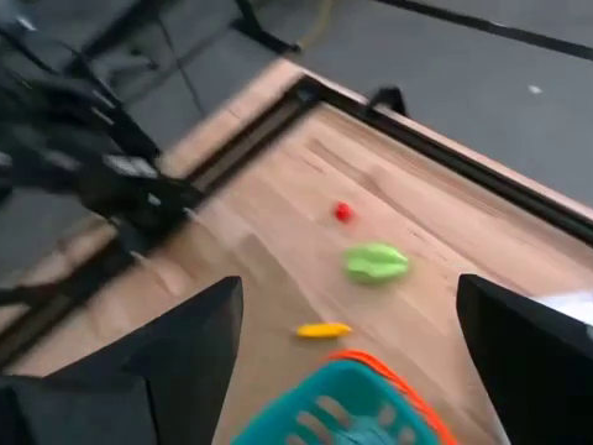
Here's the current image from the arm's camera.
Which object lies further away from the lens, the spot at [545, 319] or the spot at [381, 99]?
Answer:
spot at [381, 99]
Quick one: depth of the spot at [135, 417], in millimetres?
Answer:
57
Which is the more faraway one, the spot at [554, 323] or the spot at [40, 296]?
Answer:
spot at [40, 296]
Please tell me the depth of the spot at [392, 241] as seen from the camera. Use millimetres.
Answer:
535
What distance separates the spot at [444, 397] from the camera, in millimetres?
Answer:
408
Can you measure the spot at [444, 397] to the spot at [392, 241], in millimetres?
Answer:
203
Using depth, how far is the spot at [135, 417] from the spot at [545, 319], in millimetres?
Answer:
74
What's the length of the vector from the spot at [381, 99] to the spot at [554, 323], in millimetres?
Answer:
634
